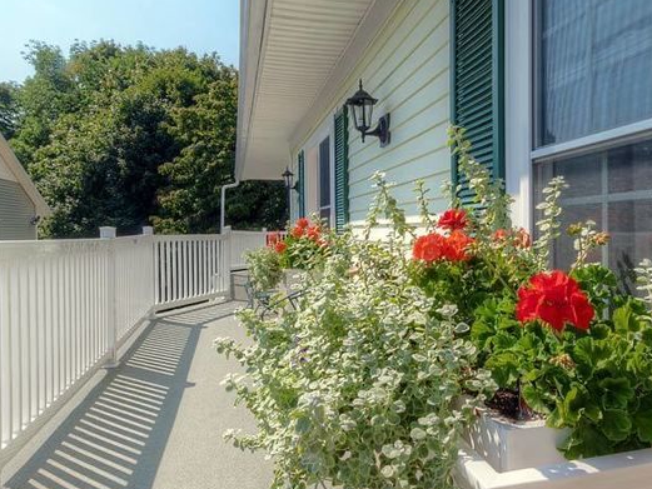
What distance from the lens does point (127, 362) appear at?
4966mm

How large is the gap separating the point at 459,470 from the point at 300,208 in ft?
28.2

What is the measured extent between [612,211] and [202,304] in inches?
295

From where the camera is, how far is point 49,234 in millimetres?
24332

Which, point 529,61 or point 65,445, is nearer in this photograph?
point 529,61

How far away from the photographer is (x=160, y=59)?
30.4m

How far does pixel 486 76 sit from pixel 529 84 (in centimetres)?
32

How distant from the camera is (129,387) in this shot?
4224mm

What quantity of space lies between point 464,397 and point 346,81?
177 inches

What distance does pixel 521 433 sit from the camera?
1152mm

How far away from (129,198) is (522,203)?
80.1 ft

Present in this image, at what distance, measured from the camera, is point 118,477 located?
108 inches

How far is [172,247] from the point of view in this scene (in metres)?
8.25

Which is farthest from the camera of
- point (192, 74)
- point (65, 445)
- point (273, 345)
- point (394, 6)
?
point (192, 74)

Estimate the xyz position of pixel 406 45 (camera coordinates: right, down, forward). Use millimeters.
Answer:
(511, -1245, 3662)

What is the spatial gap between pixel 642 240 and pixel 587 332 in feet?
1.51

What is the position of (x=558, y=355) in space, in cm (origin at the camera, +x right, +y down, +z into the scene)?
(47, 22, 113)

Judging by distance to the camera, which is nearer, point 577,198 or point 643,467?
point 643,467

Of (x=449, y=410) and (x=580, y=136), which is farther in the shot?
(x=580, y=136)

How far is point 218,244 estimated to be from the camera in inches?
379

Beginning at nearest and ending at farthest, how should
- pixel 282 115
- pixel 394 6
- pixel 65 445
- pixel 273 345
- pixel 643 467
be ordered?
pixel 643 467, pixel 273 345, pixel 65 445, pixel 394 6, pixel 282 115

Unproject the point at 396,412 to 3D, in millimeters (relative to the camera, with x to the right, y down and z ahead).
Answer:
(150, 351, 1229)

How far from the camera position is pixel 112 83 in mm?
29286
